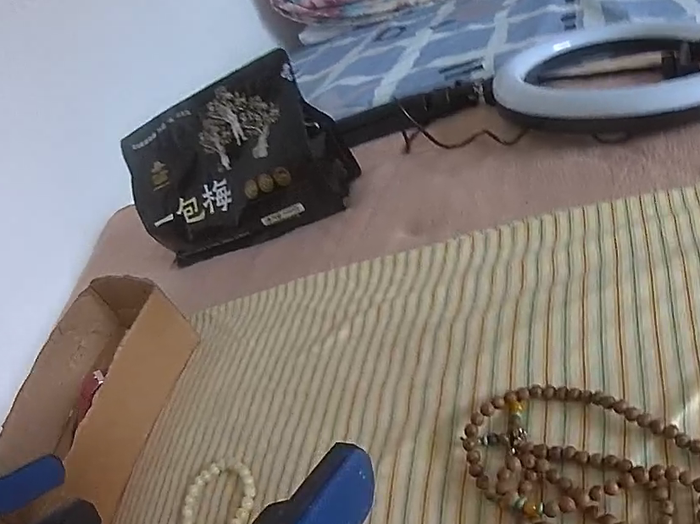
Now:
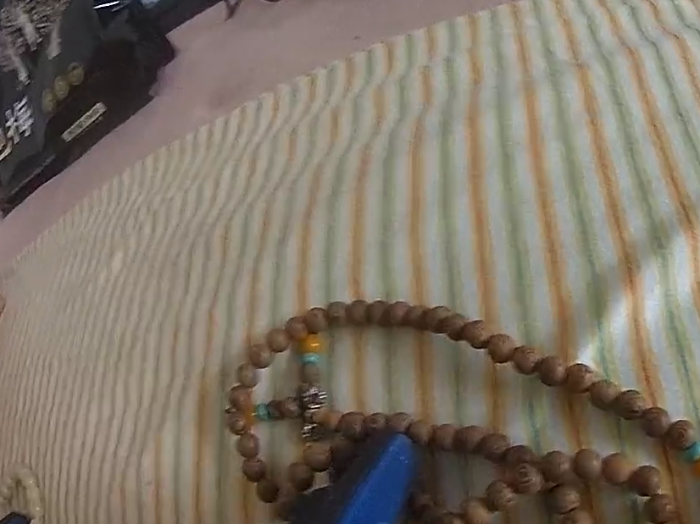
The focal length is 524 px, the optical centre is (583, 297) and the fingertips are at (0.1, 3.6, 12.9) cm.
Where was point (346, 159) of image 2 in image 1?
[536, 297]
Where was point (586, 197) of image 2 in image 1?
[680, 337]
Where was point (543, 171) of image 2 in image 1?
[658, 319]
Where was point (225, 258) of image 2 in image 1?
[450, 348]
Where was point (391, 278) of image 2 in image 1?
[568, 373]
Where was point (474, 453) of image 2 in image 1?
[610, 468]
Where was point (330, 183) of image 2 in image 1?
[526, 311]
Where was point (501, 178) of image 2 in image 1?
[633, 321]
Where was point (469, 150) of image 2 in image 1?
[614, 302]
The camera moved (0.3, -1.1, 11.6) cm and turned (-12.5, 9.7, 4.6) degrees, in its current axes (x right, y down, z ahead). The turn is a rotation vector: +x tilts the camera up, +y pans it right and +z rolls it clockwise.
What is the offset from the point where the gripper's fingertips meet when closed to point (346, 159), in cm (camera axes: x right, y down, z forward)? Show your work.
In image 1: (536, 297)
Lens distortion: too large to triangulate
Estimated depth: about 16.4 cm
Right of the camera: about -8.3 cm
Down from the camera: about -4.8 cm
Offset = (right, down, depth) - fingertips = (-8.3, -4.8, 16.4) - (0.1, 3.6, 12.9) = (-8.4, -8.4, 3.5) cm
Between the fingers? no
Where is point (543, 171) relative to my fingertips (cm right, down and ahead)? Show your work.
In image 1: (658, 319)
Lens distortion: too large to triangulate
Estimated depth: about 15.1 cm
Right of the camera = (x - centre x) * depth / focal length = (543 - 583) * 15.1 / 524 = -1.2 cm
Down from the camera = (y - centre y) * depth / focal length = (171 - 297) * 15.1 / 524 = -3.6 cm
Offset = (right, down, depth) - fingertips = (-1.2, -3.6, 15.1) - (0.1, 3.6, 12.9) = (-1.3, -7.2, 2.2) cm
Between the fingers? no
